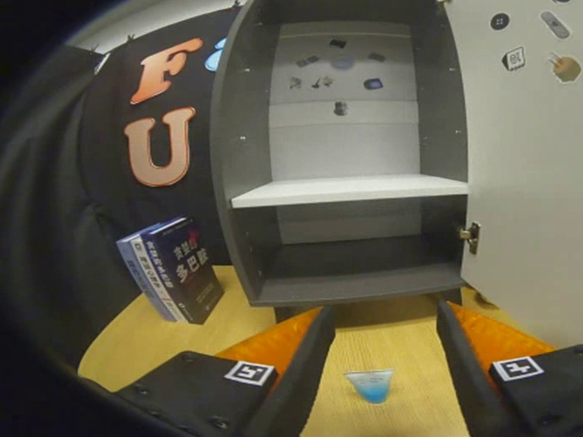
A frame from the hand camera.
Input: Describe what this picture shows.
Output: A two-fingered gripper is in front of an open, empty cabinet with a white shelf, with books to the left and a small blue object on the table.
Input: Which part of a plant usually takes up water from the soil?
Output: The roots
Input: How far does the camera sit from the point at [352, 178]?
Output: approximately 653mm
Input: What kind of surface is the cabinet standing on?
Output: A light wooden tabletop
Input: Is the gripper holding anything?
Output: No, its fingers are open
